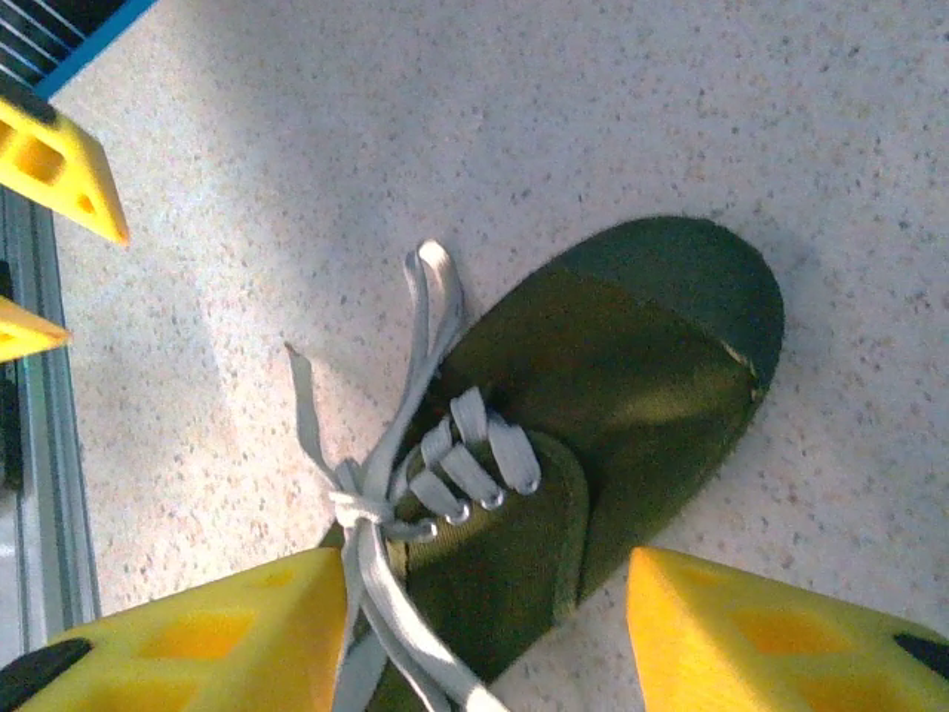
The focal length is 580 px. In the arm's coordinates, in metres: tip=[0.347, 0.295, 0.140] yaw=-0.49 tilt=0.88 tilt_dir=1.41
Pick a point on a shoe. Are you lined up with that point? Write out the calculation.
Shoe: at (584, 408)
Going straight down, the gripper lands at: (597, 578)
Offset right in the picture ≈ 0.001 m
Offset up in the picture ≈ 0.051 m
Picture right, in the arm's axes = (cos(yaw), sin(yaw)) = (cos(-0.49), sin(-0.49)) = (0.882, -0.471)
Picture up, in the arm's axes = (-sin(yaw), cos(yaw)) = (0.471, 0.882)
Move = offset right * picture right + offset up * picture up = 0.001 * (0.882, -0.471) + 0.051 * (0.471, 0.882) = (0.025, 0.045) m
New position = tip + move = (0.347, 0.295) + (0.025, 0.045) = (0.372, 0.340) m
Length of the move = sqrt(0.025^2 + 0.045^2) = 0.051 m
Lined up (within 0.02 m)? 0.051 >= 0.02, so no
